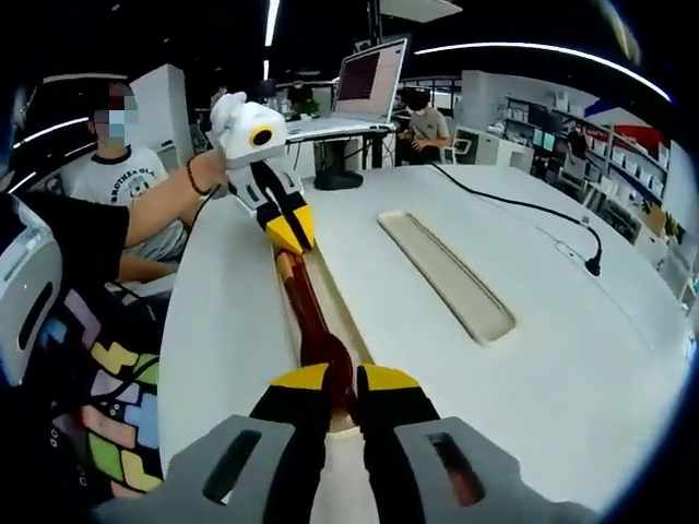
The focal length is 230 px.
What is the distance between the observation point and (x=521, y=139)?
2529 millimetres

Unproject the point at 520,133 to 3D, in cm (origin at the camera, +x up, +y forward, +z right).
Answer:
(237.0, 287.6, 321.8)

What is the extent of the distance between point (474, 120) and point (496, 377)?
5370 millimetres

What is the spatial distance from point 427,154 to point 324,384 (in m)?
2.303

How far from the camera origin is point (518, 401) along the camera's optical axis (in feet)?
0.388

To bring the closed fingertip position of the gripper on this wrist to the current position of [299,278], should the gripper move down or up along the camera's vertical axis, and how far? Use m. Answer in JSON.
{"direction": "up", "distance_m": 0.038}

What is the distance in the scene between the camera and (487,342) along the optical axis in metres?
0.167

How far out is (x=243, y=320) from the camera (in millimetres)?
195

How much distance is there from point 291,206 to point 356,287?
0.380ft

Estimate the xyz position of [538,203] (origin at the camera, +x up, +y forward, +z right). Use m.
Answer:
(0.155, 0.445, 0.514)

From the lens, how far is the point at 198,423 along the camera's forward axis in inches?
4.42

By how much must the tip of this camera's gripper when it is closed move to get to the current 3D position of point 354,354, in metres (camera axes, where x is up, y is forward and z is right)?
(-0.017, 0.041, -0.006)

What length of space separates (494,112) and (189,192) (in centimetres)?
531.8

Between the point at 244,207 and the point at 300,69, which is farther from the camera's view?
the point at 300,69

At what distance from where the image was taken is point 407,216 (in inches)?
13.71

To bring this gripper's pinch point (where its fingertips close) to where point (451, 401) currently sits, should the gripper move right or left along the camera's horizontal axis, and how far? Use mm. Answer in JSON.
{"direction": "right", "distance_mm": 64}

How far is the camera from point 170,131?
2.532 meters

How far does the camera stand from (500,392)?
129 millimetres

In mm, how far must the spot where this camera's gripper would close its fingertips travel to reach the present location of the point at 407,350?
59

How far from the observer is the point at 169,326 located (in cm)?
18.2

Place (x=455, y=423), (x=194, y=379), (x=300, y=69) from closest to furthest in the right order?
(x=455, y=423)
(x=194, y=379)
(x=300, y=69)

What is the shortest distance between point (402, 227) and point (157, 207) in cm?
39.1

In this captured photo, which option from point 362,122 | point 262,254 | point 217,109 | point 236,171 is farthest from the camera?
point 362,122

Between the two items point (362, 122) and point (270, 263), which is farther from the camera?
point (362, 122)

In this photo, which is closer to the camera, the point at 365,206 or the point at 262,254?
the point at 262,254

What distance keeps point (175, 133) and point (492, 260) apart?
449.5 cm

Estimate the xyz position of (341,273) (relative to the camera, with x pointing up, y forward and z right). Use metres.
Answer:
(-0.013, 0.247, -0.006)
